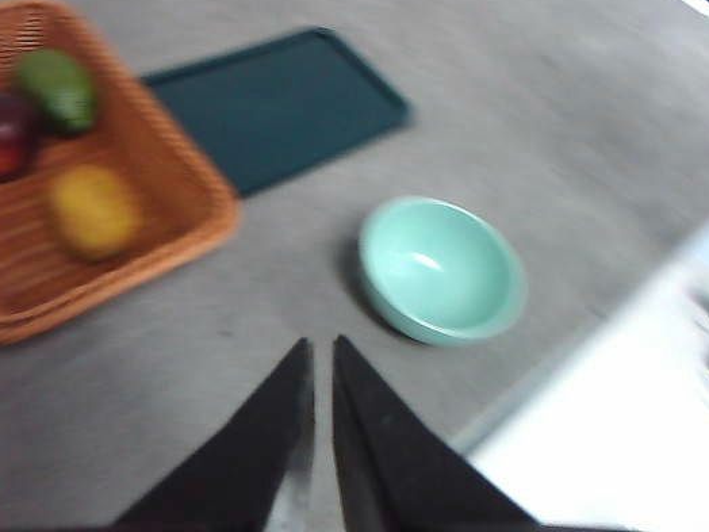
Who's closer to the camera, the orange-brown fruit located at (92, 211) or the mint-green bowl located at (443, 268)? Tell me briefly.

The orange-brown fruit sits closer.

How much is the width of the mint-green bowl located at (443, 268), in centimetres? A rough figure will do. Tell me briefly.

Roughly 12 cm.

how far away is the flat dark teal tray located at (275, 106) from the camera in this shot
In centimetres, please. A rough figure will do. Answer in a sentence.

The camera is 60 cm from the flat dark teal tray located at (275, 106).

